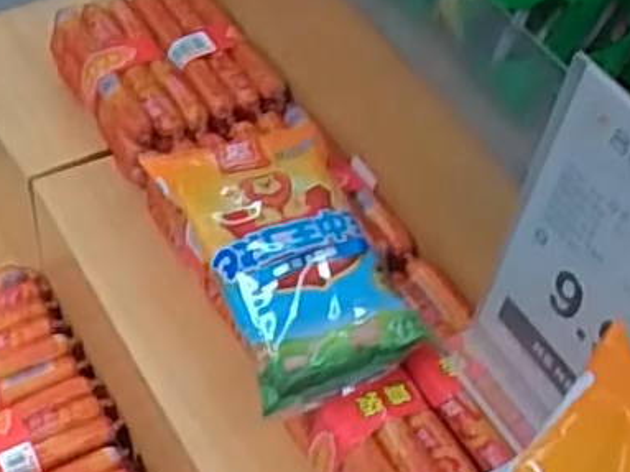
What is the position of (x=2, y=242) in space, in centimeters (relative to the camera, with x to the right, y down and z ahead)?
(-32.0, 0.7, 103.0)

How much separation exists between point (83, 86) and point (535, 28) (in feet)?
1.267

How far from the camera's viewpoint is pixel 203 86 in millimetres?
795

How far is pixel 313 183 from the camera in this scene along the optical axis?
659mm

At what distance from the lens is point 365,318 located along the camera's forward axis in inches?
23.19

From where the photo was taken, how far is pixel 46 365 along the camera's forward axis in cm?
80.0

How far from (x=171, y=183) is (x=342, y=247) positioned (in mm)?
125

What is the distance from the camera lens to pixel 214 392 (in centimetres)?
68.8

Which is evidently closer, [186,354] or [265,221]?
[265,221]

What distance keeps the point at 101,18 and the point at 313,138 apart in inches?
8.94

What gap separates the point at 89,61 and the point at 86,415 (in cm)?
27.4

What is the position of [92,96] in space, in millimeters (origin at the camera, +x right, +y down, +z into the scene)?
(-174, -109, 790)

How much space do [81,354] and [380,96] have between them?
18.52 inches

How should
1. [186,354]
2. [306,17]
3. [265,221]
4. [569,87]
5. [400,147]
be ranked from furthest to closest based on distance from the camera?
[400,147] > [306,17] > [186,354] > [265,221] > [569,87]

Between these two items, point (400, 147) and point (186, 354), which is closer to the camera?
point (186, 354)

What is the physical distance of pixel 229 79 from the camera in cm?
79.5

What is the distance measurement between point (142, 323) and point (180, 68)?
0.700 feet

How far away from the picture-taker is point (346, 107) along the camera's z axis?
112.5 cm

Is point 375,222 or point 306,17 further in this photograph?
point 306,17

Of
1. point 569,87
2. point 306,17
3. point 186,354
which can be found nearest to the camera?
point 569,87

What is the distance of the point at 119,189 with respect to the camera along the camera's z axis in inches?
30.12

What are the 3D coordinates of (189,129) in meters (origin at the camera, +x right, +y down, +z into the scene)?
(-0.093, -0.079, 0.751)

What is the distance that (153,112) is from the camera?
751 millimetres
